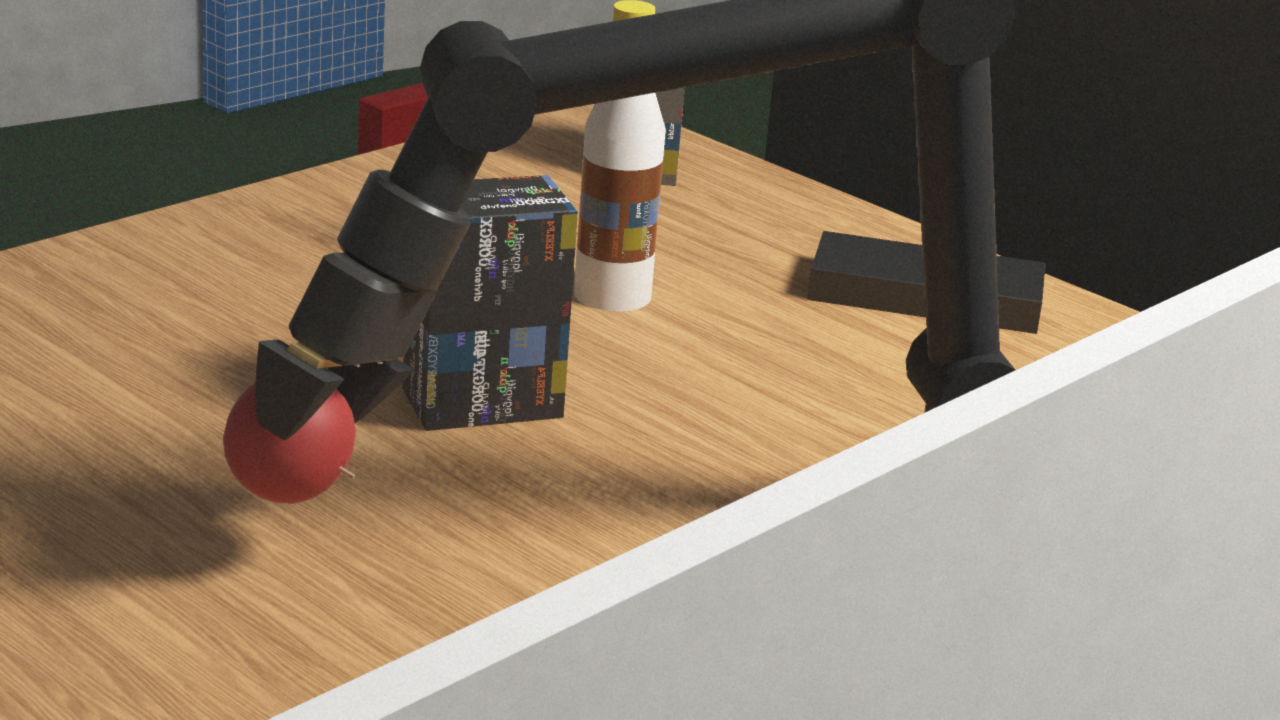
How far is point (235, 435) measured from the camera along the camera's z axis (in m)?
1.310

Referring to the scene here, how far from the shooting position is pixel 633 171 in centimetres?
167.6

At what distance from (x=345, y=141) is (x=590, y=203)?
2.881m

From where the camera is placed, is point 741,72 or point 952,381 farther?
point 952,381

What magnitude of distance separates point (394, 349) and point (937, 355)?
1.099ft

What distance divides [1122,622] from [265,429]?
527 mm

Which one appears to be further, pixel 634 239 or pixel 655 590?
pixel 634 239

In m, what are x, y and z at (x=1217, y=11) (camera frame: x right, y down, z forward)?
(0.508, -0.307, 1.996)

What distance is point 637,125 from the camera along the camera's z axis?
65.54 inches

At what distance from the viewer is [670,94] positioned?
1928mm

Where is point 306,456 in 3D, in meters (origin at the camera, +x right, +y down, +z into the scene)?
(-0.192, 0.055, 1.303)

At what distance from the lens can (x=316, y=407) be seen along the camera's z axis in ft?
4.201

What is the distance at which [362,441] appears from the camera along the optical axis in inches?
59.48

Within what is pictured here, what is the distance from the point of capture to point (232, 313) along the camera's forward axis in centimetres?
167.1

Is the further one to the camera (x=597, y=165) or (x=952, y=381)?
(x=597, y=165)

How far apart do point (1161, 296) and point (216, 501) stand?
103.4 cm

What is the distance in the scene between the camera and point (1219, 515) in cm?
103.7
